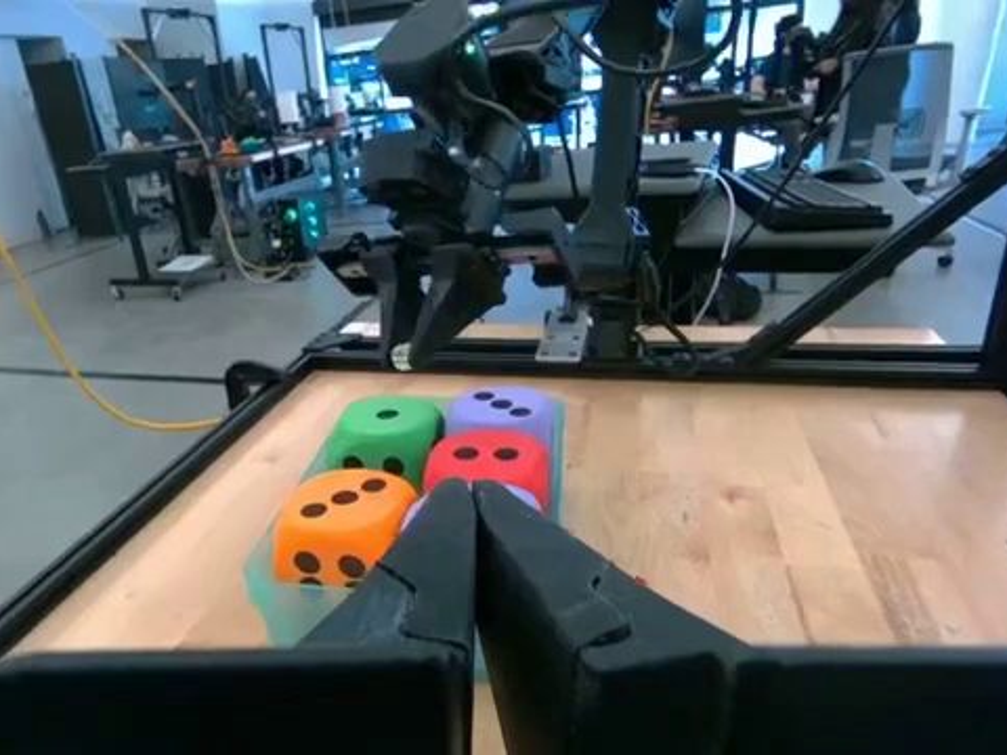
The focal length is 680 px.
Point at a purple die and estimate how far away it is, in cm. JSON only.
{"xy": [500, 407], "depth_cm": 54.0}
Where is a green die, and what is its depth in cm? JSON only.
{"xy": [389, 426], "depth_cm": 51.8}
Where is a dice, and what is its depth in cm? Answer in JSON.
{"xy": [343, 514], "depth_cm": 41.2}
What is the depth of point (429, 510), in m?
0.09
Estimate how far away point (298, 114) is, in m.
5.29
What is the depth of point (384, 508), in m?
0.42
